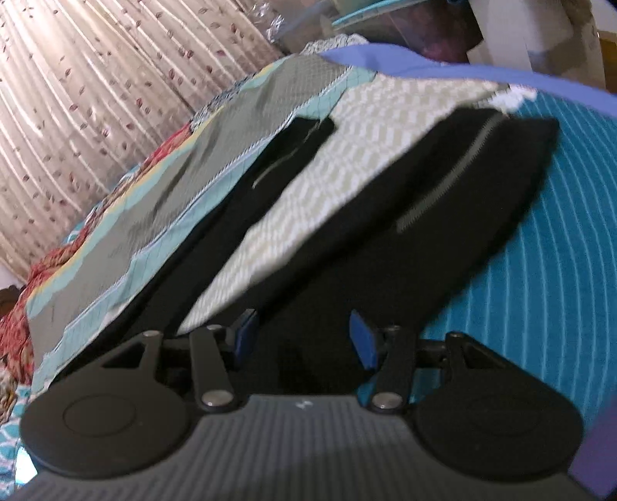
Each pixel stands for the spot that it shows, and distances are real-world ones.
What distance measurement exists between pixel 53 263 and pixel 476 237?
147.8 cm

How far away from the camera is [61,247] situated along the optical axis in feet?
3.393

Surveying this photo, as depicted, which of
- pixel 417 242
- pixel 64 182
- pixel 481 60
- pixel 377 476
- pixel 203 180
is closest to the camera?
pixel 377 476

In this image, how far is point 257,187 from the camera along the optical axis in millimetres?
436

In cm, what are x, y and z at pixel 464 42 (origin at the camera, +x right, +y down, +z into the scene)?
(29.5, -38.1, 36.6)

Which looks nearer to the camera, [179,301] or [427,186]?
[427,186]

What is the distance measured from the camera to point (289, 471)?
3.9 cm

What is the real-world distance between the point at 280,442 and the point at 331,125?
461 millimetres

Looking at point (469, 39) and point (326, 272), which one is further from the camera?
point (469, 39)

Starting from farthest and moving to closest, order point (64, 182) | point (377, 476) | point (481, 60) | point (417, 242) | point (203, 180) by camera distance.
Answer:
point (64, 182) > point (203, 180) > point (481, 60) > point (417, 242) > point (377, 476)

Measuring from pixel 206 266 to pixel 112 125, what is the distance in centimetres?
114.9

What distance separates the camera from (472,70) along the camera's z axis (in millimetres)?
322

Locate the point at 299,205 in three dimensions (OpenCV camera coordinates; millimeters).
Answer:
(-4, -54, 342)

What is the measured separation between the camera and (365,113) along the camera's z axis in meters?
0.399

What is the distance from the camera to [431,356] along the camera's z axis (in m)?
0.084

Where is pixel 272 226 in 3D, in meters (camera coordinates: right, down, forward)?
(-0.036, -0.031, 0.347)

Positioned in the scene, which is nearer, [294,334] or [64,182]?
[294,334]

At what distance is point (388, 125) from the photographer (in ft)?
1.140

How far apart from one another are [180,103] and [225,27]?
0.406 metres

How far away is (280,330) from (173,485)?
165 millimetres

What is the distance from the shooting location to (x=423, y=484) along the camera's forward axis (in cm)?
3.3

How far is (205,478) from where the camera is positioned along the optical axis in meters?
0.035

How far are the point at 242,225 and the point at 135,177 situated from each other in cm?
72.6
